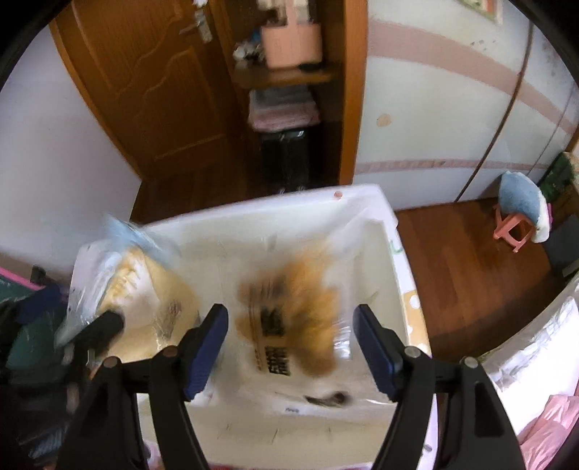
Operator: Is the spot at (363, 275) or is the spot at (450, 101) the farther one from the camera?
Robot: The spot at (450, 101)
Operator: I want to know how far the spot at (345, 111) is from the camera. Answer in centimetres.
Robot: 52.1 cm
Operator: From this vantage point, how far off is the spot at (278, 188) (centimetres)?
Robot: 115.0 cm
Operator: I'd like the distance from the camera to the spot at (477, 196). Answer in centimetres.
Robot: 100.7 cm
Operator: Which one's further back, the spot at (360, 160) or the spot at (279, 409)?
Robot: The spot at (360, 160)
